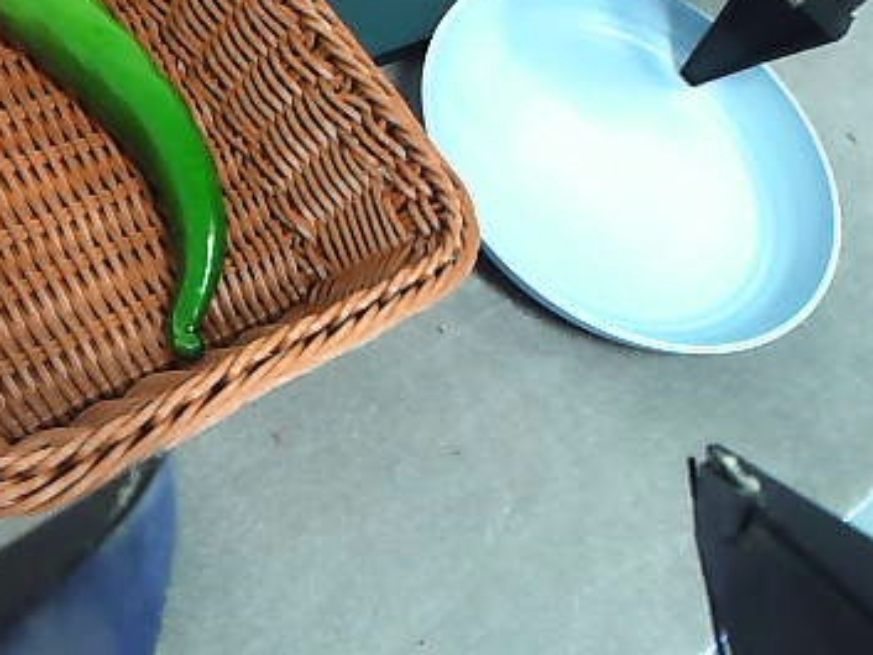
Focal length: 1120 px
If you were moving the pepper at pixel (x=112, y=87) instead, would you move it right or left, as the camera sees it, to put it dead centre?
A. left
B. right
B

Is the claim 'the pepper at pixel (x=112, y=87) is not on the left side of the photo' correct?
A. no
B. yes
A

